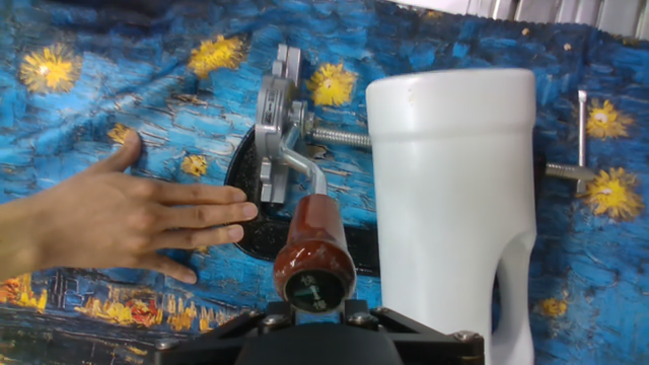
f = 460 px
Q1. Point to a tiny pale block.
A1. Tiny pale block not found

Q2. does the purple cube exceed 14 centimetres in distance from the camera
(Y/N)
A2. Can't see any purple cube

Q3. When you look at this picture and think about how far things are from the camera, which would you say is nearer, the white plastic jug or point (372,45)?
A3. The white plastic jug

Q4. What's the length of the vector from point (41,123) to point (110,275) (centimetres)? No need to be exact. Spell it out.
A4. Seventeen centimetres

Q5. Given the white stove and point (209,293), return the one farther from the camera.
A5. Not in this picture

